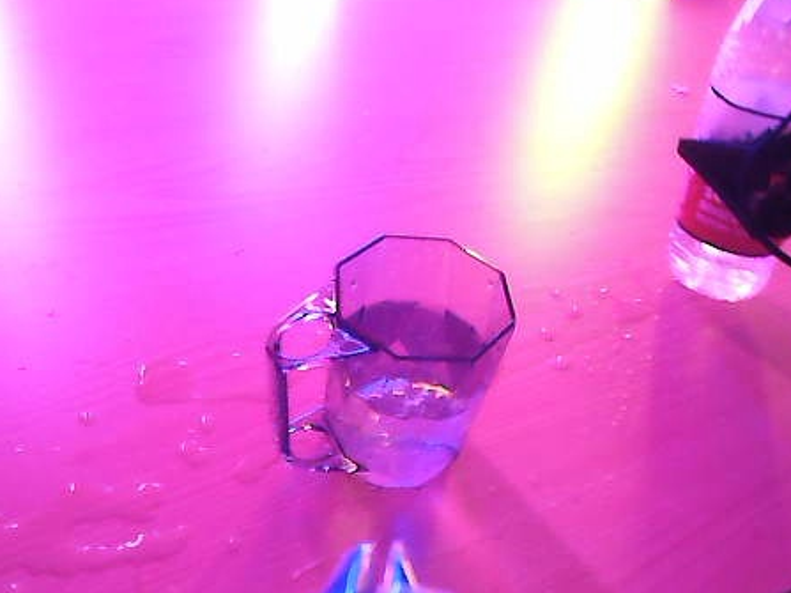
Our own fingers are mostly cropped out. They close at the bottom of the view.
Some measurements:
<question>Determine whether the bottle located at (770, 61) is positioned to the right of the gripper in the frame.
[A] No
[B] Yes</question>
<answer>B</answer>
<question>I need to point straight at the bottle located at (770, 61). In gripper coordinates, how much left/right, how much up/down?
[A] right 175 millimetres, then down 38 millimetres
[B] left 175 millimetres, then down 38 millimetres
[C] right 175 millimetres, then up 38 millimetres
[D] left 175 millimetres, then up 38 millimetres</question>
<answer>A</answer>
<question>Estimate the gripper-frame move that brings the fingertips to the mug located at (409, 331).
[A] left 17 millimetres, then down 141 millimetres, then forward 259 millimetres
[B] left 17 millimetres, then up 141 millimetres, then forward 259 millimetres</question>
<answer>A</answer>
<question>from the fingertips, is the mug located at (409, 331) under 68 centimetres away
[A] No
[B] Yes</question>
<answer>B</answer>
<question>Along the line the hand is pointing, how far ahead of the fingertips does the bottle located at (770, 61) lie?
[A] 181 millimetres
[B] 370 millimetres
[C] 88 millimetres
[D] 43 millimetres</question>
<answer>B</answer>
